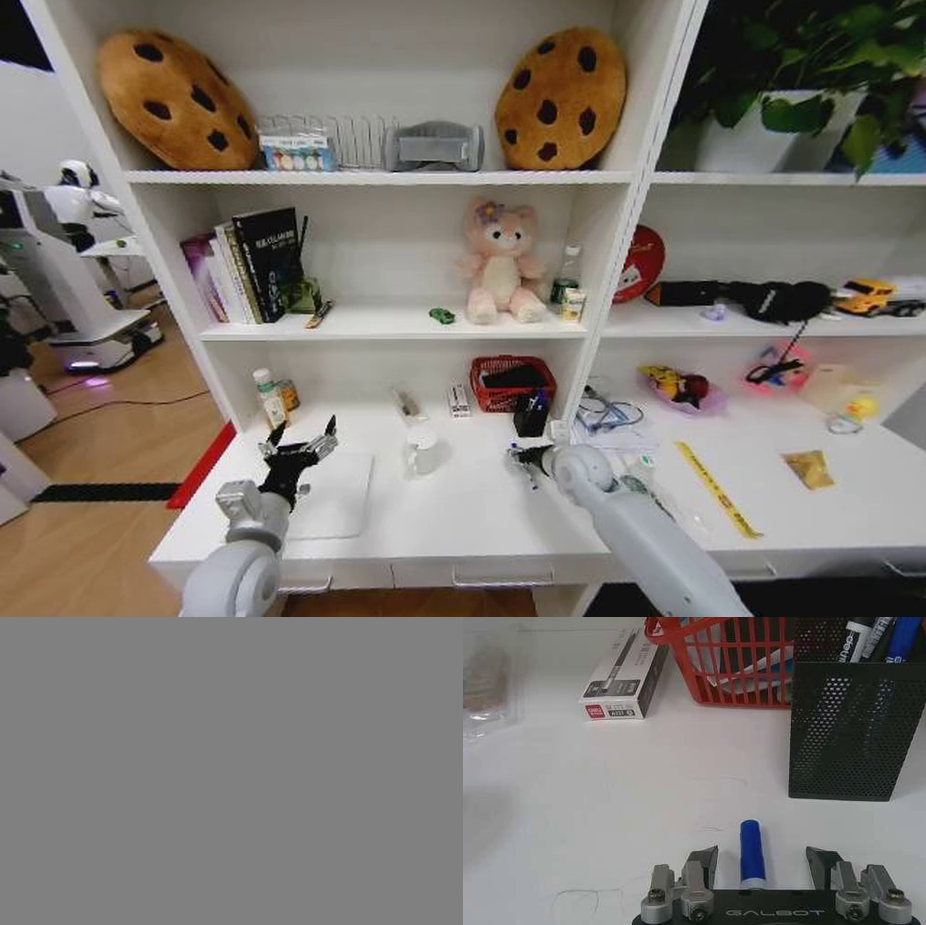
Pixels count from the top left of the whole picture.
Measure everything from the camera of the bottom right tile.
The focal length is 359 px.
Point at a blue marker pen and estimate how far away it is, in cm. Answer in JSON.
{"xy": [750, 849], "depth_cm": 21.7}
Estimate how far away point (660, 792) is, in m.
0.274
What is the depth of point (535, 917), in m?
0.215
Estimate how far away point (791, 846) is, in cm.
23.5
